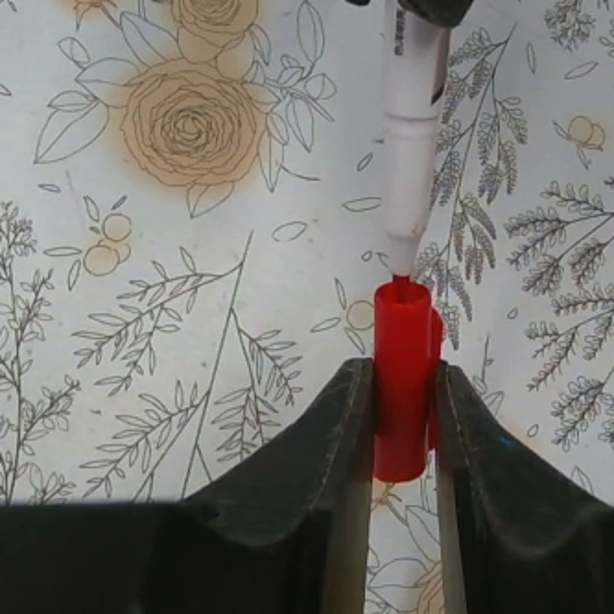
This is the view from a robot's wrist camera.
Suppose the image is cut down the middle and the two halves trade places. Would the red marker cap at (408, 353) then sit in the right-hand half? No.
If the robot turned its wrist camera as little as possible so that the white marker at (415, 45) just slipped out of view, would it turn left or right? Left.
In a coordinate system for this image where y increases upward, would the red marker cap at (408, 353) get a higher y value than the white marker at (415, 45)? No.
